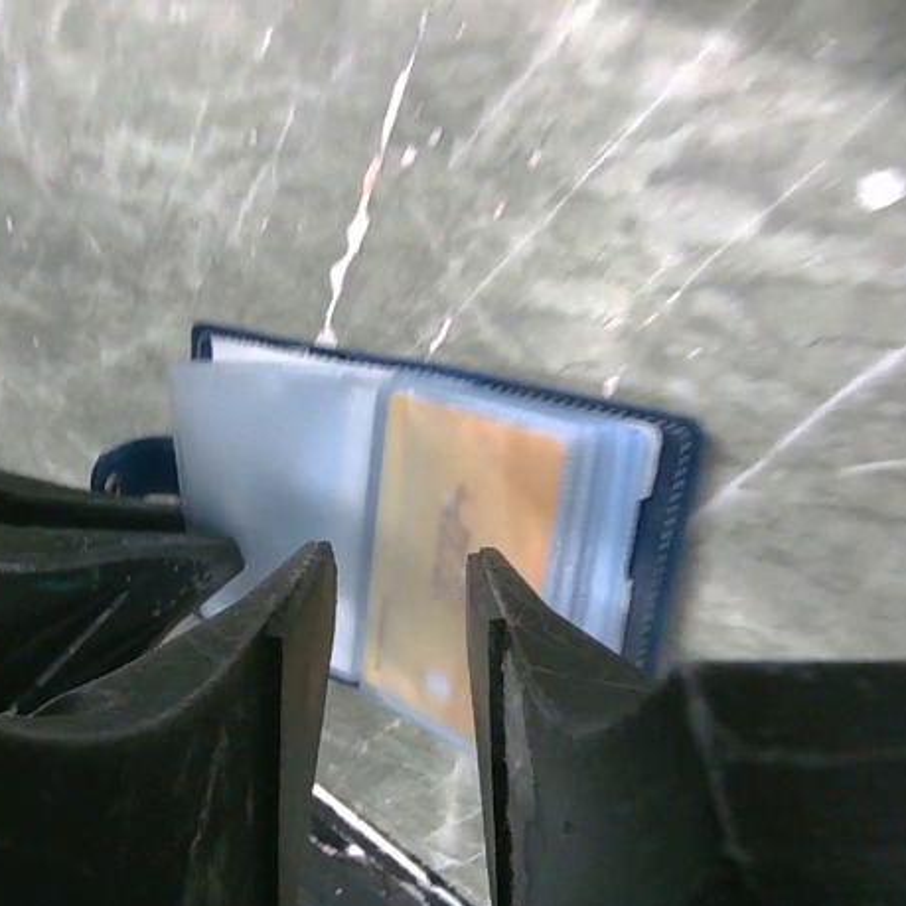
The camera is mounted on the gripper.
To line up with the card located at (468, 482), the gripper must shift right.
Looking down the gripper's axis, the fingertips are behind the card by 4.4 cm.
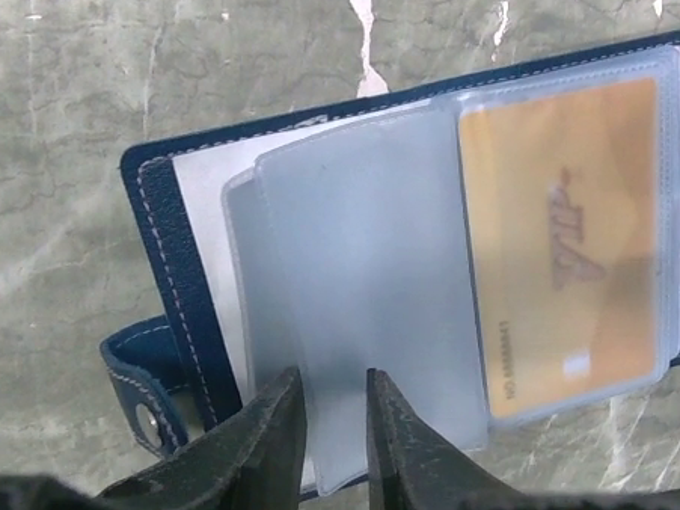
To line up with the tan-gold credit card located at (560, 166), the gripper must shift right.
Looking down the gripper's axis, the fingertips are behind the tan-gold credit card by 4.7 cm.
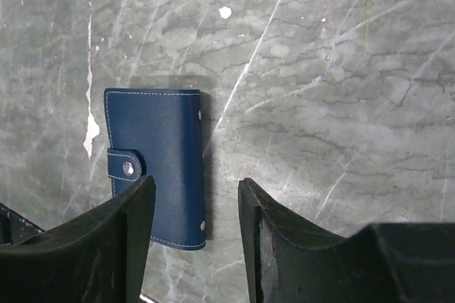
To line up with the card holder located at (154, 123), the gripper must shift left.
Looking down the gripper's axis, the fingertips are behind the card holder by 5.2 cm.
